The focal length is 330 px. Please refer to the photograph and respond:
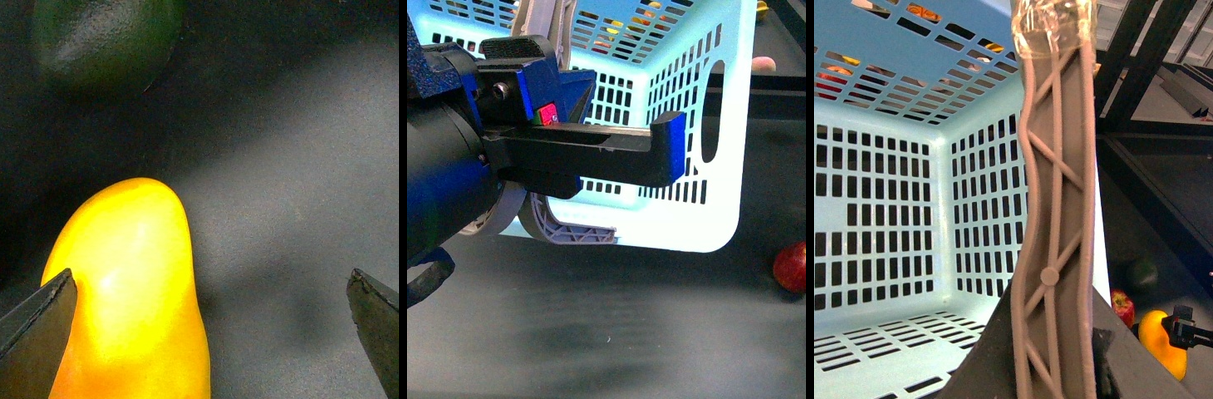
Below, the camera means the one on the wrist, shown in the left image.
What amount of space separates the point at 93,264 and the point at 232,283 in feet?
0.225

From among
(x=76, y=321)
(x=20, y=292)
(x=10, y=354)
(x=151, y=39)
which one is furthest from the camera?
(x=20, y=292)

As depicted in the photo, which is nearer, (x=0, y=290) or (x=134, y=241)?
(x=134, y=241)

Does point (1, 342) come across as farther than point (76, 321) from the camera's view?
No

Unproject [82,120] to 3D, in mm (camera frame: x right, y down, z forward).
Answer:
(-58, -39, 162)

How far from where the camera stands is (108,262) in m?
0.103

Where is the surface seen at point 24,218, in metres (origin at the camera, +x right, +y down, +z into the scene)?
(-0.085, 0.009, 0.155)

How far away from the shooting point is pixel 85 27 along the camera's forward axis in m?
0.120

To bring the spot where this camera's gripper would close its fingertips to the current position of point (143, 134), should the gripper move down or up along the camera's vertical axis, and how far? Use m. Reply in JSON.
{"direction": "up", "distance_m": 0.055}

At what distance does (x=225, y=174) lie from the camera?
0.157m

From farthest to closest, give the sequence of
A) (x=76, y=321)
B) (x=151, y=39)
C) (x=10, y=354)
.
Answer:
(x=151, y=39) > (x=76, y=321) > (x=10, y=354)

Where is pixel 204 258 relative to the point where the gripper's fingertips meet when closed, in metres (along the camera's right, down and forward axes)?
(0.001, 0.003, 0.050)

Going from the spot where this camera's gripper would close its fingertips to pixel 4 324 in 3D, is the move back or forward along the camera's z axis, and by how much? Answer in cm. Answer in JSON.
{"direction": "back", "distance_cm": 2.8}

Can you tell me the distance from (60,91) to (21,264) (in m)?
0.082

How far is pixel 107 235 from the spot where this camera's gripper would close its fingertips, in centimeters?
3.4

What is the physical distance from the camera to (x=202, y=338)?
11.4 centimetres

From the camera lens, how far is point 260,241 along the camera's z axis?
5.97 inches

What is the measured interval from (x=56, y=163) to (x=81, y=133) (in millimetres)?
20

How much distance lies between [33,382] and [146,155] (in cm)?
10.7

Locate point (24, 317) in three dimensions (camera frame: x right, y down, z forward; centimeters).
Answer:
(-4.1, 2.8, 7.4)

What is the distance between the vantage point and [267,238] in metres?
0.152

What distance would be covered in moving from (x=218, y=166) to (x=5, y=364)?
0.381ft

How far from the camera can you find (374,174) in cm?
15.6

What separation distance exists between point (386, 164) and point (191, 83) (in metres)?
0.099

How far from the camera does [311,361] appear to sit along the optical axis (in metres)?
0.143

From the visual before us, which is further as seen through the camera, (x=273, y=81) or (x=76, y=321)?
(x=273, y=81)

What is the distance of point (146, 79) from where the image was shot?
141 mm
